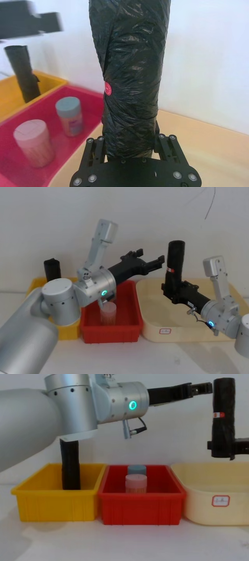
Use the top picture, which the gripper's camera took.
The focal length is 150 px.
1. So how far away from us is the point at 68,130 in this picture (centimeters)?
34 centimeters
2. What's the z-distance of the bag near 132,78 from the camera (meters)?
0.10 meters
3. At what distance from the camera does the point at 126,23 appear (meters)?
0.08 meters
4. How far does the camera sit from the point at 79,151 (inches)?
9 inches
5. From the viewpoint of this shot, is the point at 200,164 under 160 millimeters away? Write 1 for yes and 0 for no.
0
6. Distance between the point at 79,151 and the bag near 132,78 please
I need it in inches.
7 inches
